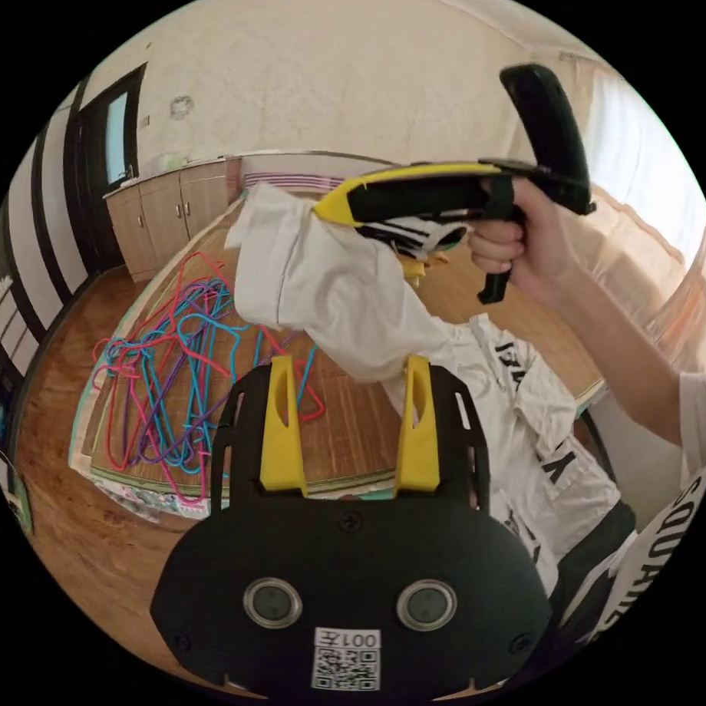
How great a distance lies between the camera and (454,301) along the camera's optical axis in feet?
2.143

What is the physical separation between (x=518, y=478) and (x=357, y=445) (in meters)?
0.316

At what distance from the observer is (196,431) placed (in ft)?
0.866

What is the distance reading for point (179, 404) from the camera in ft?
0.932

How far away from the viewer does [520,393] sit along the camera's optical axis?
0.394 m

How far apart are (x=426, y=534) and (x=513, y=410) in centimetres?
45.8

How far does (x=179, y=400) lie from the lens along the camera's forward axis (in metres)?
0.289

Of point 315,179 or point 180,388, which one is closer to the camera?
point 180,388

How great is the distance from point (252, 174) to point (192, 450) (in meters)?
1.912

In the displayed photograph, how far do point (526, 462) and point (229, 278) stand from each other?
0.863m

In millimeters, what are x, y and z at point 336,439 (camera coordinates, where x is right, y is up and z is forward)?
(-26, -133, 316)

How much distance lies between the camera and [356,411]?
1.156 feet

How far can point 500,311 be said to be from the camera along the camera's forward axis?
681 millimetres

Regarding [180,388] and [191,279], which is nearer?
[180,388]

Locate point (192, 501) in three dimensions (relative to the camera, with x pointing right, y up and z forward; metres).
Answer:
(-0.228, -0.208, 0.208)

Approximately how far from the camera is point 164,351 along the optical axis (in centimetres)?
33.7

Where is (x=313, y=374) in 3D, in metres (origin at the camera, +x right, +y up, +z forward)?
(-0.072, -0.040, 0.389)

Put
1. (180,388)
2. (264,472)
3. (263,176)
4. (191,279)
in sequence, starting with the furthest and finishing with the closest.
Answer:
(263,176) → (191,279) → (180,388) → (264,472)

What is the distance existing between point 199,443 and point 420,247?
1.732 ft

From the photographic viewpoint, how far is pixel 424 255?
16.30 inches

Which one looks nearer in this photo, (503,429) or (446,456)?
(446,456)

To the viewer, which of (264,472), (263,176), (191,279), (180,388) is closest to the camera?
(264,472)

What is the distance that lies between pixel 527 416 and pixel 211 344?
0.664 m
